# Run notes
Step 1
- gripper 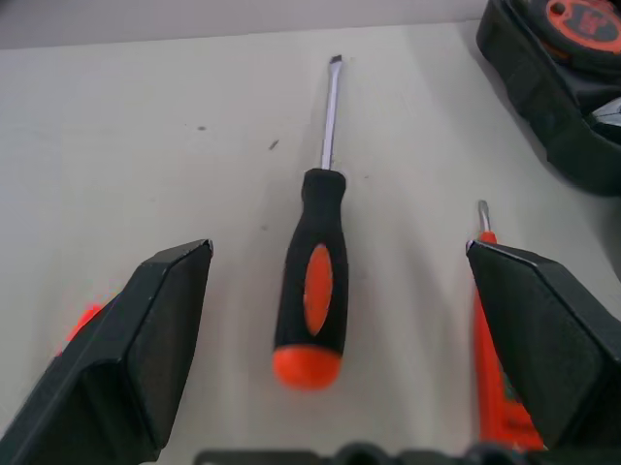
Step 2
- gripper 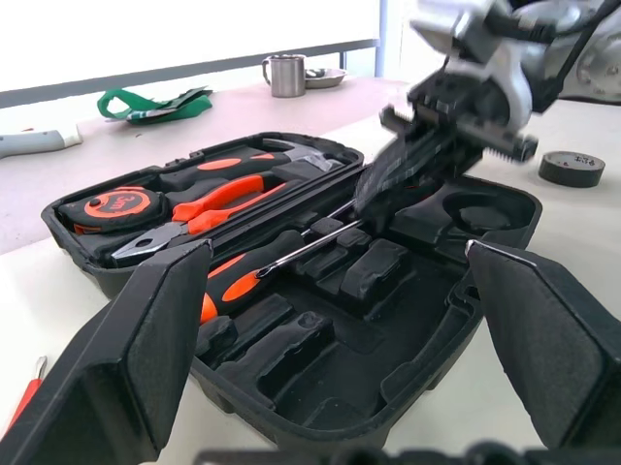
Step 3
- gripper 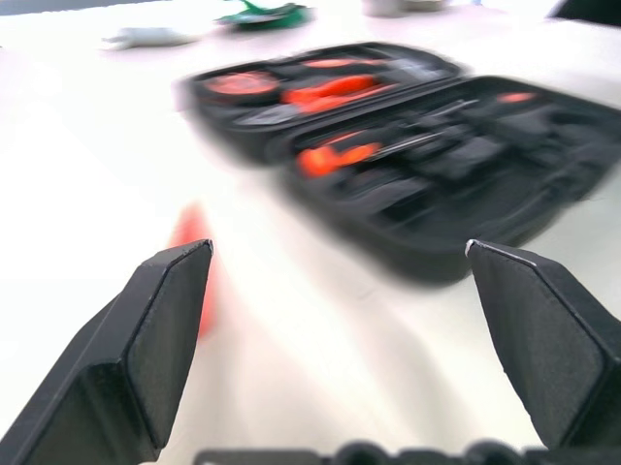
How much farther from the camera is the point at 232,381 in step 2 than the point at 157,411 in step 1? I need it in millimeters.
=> 82 millimetres
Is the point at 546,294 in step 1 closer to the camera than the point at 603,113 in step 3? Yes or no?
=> yes
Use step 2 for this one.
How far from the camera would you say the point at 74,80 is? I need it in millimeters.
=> around 723 millimetres
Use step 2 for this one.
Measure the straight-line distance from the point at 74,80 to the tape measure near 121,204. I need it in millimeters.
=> around 619 millimetres
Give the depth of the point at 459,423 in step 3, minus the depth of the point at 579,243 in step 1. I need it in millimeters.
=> -32 millimetres
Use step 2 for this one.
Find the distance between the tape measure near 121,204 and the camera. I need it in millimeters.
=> around 268 millimetres
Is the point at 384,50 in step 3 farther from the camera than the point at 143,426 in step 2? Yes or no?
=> yes
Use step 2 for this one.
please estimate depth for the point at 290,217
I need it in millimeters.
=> around 260 millimetres
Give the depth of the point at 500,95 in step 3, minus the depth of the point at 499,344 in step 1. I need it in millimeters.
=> 224 millimetres
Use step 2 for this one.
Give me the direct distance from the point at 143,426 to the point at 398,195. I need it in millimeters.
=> around 206 millimetres
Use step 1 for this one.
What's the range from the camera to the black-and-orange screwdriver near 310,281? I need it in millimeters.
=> around 121 millimetres
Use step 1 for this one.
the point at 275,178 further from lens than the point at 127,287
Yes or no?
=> yes
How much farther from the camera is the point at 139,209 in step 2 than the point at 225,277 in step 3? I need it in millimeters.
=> 85 millimetres
